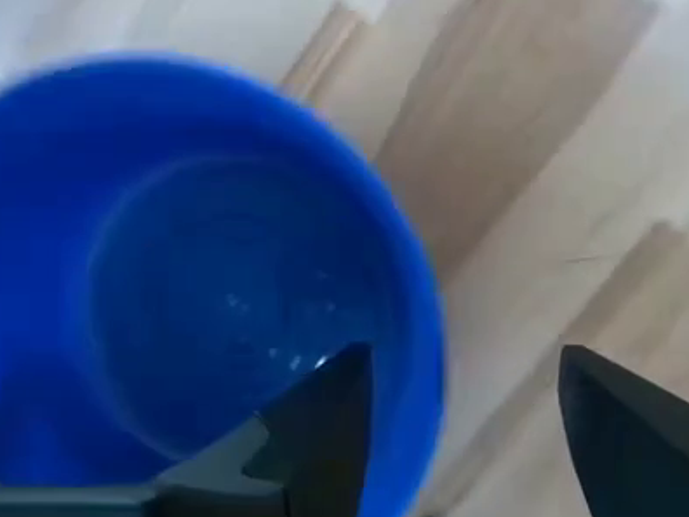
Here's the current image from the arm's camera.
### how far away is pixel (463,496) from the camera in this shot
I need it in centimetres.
Close to 15.2 centimetres.

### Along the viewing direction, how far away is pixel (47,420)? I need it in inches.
The depth is 5.7 inches.

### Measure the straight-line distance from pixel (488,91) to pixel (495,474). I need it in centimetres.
approx 10.3 centimetres

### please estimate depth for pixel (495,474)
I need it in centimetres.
I'd estimate 15.0 centimetres.

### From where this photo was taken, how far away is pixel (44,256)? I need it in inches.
Pixel (44,256) sits about 5.7 inches away.

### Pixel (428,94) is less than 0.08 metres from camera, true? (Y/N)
N

